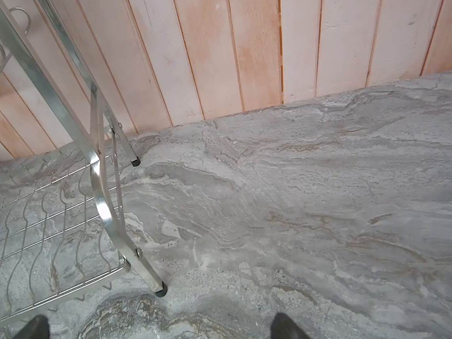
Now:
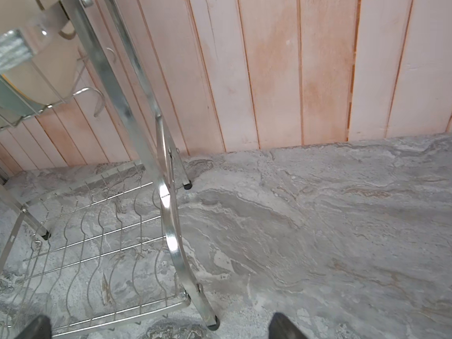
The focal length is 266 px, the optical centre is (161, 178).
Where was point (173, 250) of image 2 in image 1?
[106, 218]
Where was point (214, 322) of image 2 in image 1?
[161, 288]
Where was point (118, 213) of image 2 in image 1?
[66, 198]
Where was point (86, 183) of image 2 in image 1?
[30, 171]
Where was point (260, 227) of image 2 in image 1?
[205, 192]
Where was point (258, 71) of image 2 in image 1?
[193, 38]
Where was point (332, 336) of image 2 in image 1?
[270, 282]
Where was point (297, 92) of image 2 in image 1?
[232, 58]
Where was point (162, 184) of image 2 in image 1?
[89, 149]
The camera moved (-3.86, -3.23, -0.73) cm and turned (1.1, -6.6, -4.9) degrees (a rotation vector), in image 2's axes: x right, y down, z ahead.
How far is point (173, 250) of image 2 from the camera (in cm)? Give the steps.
Same point in image 1: (106, 218)
Lens distortion: small, but non-square pixels can throw off triangulation
Estimated depth ~ 25.5 cm
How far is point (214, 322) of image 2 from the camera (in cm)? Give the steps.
Same point in image 1: (161, 288)
Lens distortion: small, but non-square pixels can throw off triangulation
Estimated depth ~ 31.3 cm
